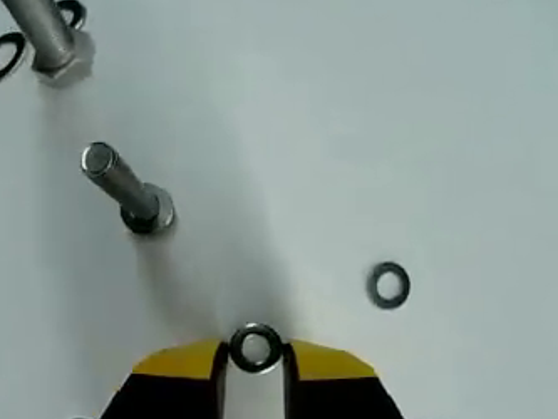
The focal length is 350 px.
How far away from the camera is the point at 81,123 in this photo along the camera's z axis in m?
0.14

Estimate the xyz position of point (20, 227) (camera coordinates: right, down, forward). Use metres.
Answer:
(-0.112, 0.009, 0.126)

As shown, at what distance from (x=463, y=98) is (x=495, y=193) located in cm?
5.5

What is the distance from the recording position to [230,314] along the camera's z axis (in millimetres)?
131

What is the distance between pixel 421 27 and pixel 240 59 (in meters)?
0.11

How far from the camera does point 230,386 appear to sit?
12.4 cm

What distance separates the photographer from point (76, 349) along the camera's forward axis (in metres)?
0.12

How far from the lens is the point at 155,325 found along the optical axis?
125 mm

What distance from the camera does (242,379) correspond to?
0.13 m

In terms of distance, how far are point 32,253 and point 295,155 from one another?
12.2 centimetres

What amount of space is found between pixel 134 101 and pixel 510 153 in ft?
0.65

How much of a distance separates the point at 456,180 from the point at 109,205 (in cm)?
15.8

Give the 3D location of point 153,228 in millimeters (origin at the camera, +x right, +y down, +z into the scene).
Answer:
(-48, 8, 129)

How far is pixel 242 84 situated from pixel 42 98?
0.10 meters

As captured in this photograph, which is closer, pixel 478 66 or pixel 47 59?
pixel 47 59

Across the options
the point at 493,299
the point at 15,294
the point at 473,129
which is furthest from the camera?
the point at 473,129

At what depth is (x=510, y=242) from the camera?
155 millimetres

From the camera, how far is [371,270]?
0.14 meters

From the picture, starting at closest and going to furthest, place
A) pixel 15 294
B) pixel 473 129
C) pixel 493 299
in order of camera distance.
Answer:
pixel 15 294 → pixel 493 299 → pixel 473 129

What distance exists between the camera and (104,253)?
12.9 centimetres

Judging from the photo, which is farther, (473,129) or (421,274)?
(473,129)

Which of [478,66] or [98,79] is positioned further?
[478,66]

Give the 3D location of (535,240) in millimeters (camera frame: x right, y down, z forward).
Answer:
(142, 19, 158)
